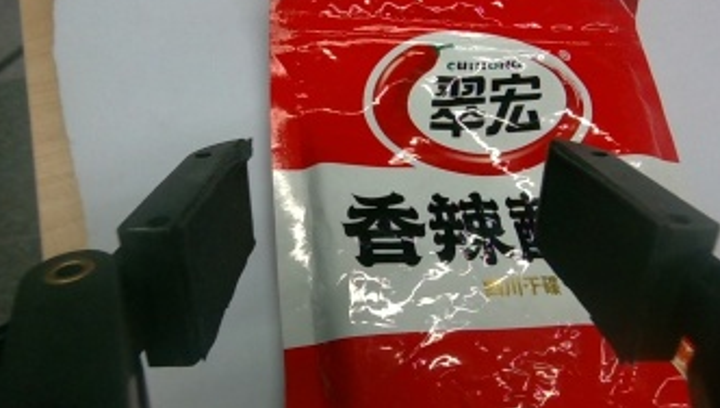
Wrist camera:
Does the camera see the spot at pixel <304, 406> from a shorter distance than the spot at pixel <679, 90>? Write 1 for yes and 0 for no. 1
Estimate the distance from the camera to the spot at pixel <547, 213>. Use cm. Digits only. 9.8
In terms of distance to the camera, which is greater: the spot at pixel <239, 300> or the spot at pixel <705, 289>? spot at pixel <239, 300>
What is the distance between the camera and the spot at pixel <393, 274>? Use cm. Digits only. 14.5
